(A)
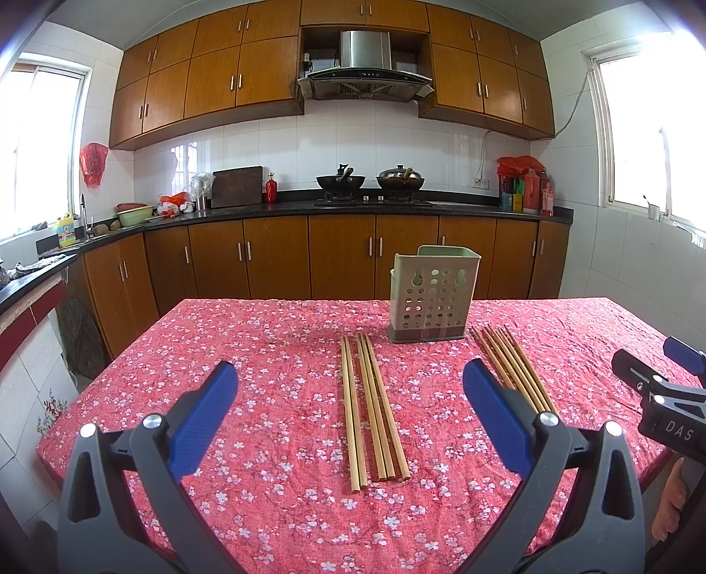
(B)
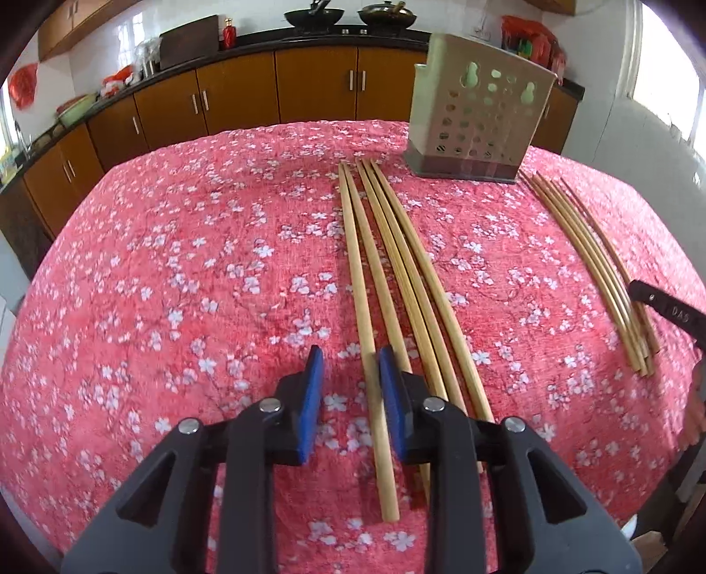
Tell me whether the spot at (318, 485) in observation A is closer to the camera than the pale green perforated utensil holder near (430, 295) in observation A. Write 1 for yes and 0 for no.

1

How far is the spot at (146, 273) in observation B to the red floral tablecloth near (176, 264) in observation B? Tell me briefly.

About 1.1 inches apart.

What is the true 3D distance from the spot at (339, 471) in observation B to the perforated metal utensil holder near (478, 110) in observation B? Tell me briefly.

10.8 inches

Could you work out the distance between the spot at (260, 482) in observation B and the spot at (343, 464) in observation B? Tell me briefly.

~2.4 inches

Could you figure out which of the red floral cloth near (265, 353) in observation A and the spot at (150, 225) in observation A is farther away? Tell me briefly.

The spot at (150, 225) in observation A is farther.

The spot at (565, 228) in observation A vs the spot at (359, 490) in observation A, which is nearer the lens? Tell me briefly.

That's the spot at (359, 490) in observation A.

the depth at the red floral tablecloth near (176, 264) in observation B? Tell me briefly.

It's about 6.4 inches away.

